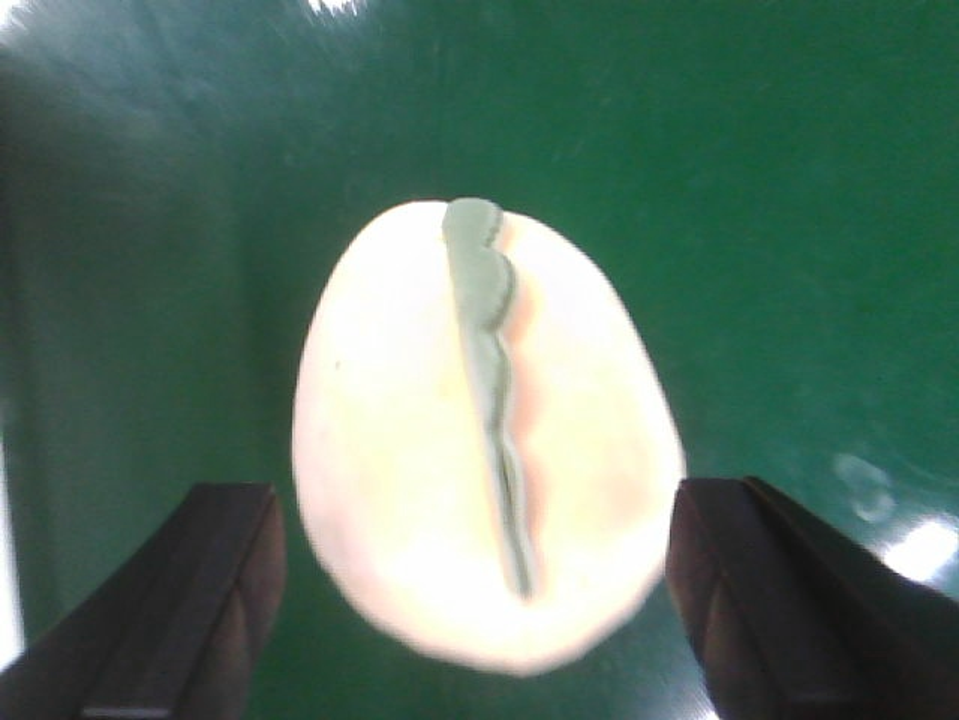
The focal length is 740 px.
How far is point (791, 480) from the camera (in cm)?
21.5
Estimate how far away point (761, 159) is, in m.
0.208
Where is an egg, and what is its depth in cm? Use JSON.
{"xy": [487, 450], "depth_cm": 14.2}
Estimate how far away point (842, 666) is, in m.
0.073
